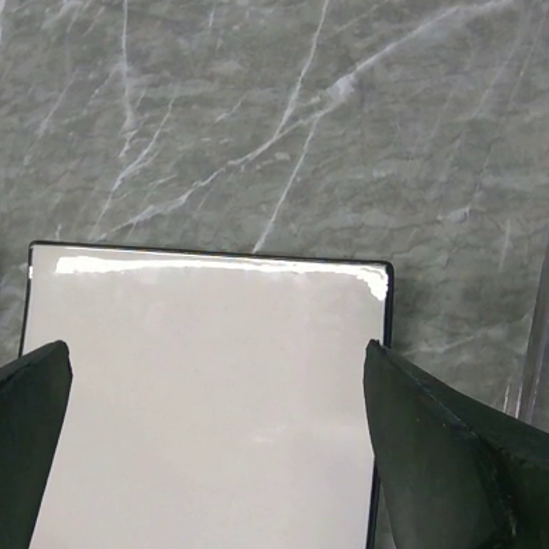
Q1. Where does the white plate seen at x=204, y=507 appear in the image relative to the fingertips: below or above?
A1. below

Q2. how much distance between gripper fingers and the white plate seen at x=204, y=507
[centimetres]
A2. 17.0cm

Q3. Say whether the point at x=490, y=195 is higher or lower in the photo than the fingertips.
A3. higher

